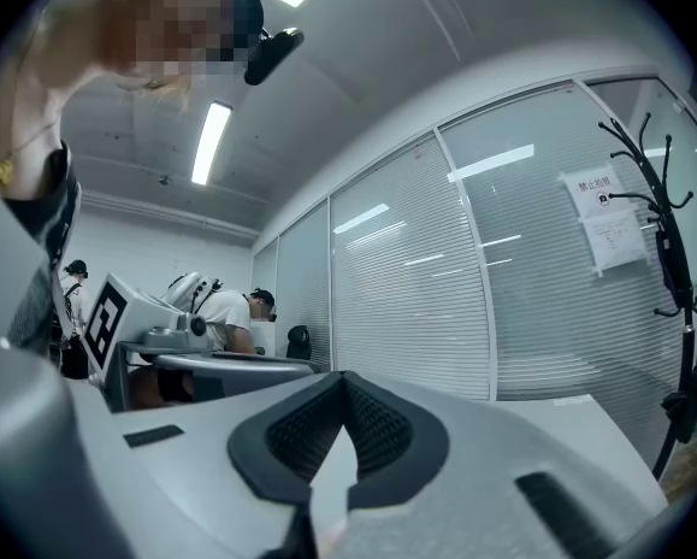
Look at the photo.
> I want to know how far point (x=456, y=372) is from the camera. Answer in a sentence.
Point (x=456, y=372) sits about 0.74 m away.
> Estimate depth: point (x=276, y=139). Answer in a sentence.
The depth is 2.06 m.
> Estimate the distance that separates point (x=456, y=372) and point (x=334, y=210). Tell me briefly.
Just about 1.52 m.
> Tell me whether point (x=272, y=221) is closer to the camera than point (x=334, y=210).
No
> Looking at this photo, what's the depth of point (x=216, y=205)? Answer in a sentence.
Point (x=216, y=205) sits about 2.58 m away.
> Compute the depth of point (x=296, y=168) in camera coordinates. Tell me briefly.
Roughly 2.31 m from the viewpoint.
